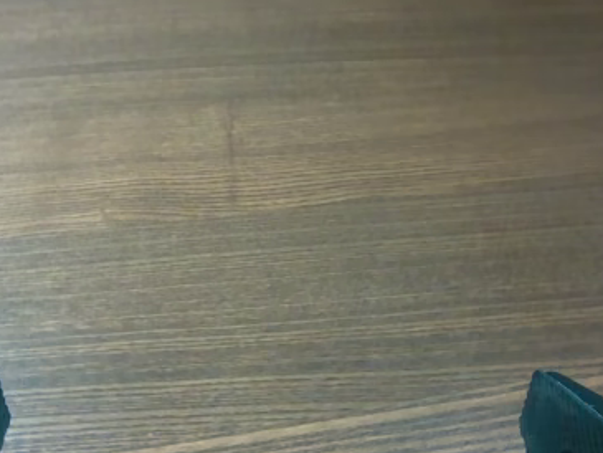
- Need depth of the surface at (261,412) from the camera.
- 23 centimetres.
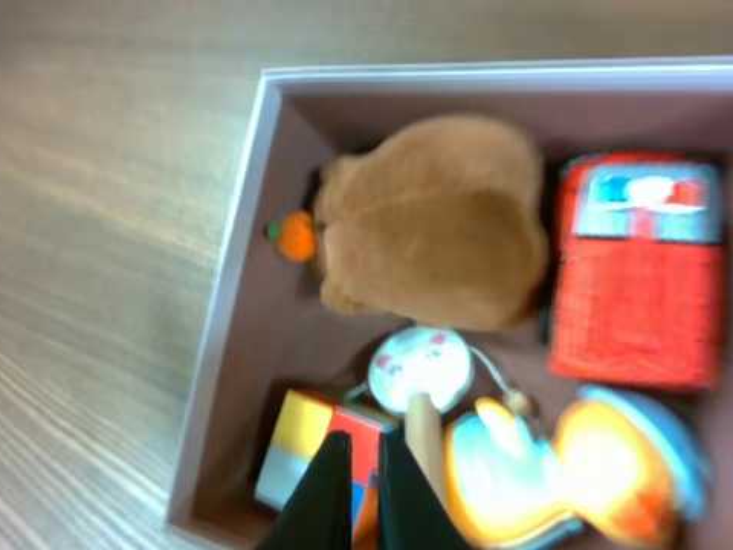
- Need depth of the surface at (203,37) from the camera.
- 35 centimetres.
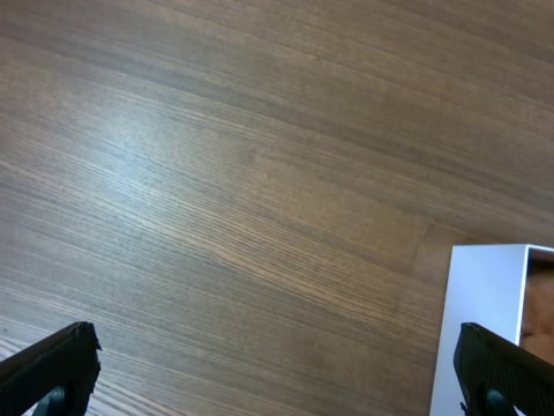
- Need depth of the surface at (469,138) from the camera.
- 34 centimetres.
